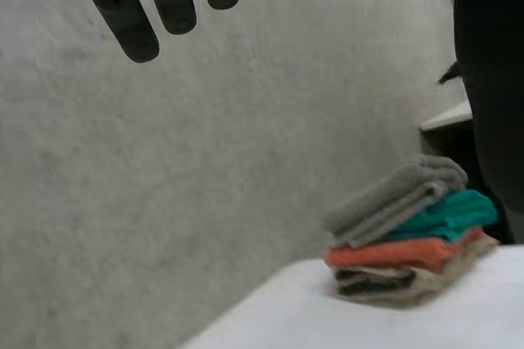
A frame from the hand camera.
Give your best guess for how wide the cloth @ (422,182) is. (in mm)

69

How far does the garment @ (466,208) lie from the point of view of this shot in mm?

615

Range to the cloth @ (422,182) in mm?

593

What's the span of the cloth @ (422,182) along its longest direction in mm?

234

